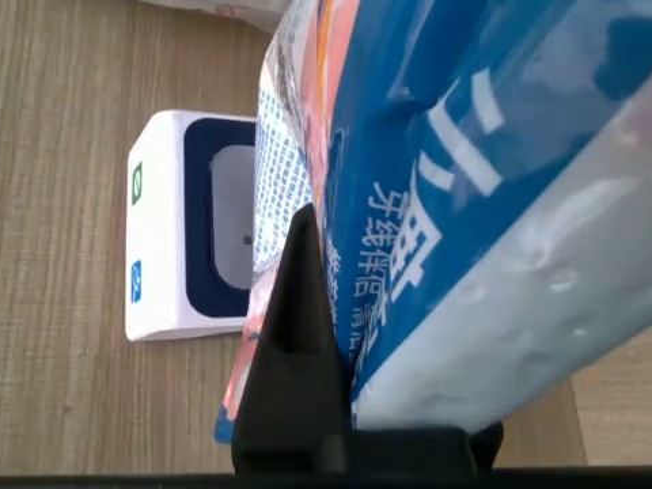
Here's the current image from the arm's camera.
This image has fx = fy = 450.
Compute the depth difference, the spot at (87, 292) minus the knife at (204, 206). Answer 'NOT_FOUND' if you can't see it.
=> NOT_FOUND
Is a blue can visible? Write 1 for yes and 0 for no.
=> 0
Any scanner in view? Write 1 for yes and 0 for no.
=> 1
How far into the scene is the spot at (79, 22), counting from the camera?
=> It's 233 millimetres away.
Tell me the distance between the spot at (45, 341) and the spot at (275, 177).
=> About 143 millimetres apart.
